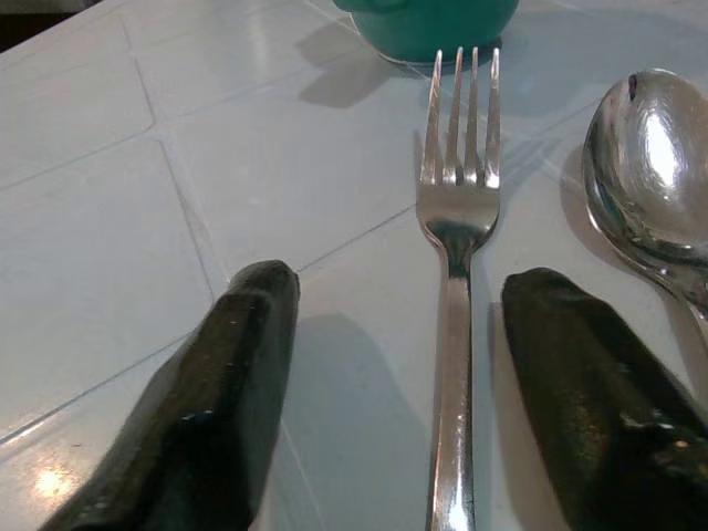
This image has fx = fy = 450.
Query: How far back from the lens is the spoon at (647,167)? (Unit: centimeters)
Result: 11.0 centimeters
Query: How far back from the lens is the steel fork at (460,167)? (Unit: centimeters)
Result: 14.5 centimeters
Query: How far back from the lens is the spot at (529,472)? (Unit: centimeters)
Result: 8.2 centimeters
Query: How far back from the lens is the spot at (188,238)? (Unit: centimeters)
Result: 13.6 centimeters
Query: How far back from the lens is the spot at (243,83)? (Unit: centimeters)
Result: 20.7 centimeters
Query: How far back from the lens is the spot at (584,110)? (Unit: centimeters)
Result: 16.6 centimeters
